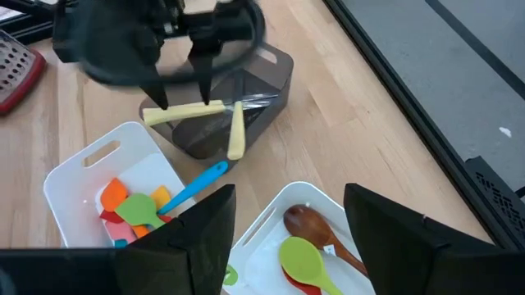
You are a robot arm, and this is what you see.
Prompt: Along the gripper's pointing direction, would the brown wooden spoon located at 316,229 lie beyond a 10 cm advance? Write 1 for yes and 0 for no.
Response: 1

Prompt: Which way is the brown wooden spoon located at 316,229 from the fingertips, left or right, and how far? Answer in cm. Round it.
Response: 5 cm to the right

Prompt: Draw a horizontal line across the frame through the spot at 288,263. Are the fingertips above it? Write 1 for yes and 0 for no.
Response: 1

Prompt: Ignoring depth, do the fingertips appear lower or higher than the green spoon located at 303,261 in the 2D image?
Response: higher

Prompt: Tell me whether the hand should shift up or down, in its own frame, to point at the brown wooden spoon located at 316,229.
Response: down

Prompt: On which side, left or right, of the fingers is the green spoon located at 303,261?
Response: right

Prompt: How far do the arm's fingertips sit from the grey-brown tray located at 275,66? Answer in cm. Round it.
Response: 33 cm

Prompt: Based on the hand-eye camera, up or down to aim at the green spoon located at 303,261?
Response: down

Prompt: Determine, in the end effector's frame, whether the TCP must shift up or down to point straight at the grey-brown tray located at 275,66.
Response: up

